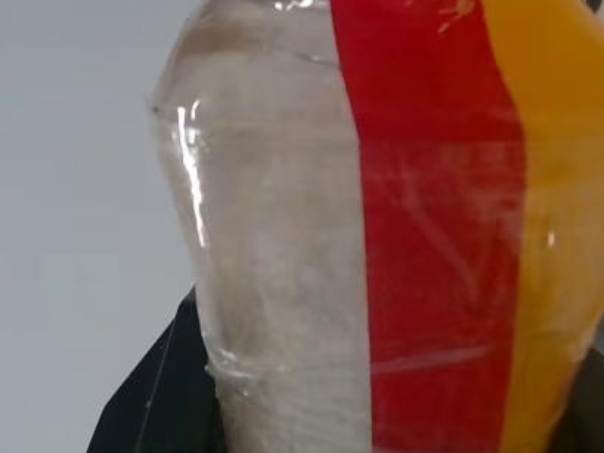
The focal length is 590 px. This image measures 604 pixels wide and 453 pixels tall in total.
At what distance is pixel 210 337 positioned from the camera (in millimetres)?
64

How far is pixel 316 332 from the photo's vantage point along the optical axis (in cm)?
6.1

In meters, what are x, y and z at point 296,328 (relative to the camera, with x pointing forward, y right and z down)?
(0.061, 0.000, 0.011)

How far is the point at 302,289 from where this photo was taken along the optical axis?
0.199 ft

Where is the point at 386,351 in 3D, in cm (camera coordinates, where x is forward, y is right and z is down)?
(6.1, 0.9, 1.3)

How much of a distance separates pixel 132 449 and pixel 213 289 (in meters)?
0.018

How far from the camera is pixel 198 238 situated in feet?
0.199

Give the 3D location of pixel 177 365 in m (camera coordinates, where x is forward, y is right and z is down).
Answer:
(0.066, -0.014, 0.016)

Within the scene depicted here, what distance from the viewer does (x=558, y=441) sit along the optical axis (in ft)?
0.211

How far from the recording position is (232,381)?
0.064 metres

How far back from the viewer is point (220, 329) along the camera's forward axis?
6.3 centimetres

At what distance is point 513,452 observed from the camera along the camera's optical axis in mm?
65

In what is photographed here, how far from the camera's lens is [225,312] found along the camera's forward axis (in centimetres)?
6.2
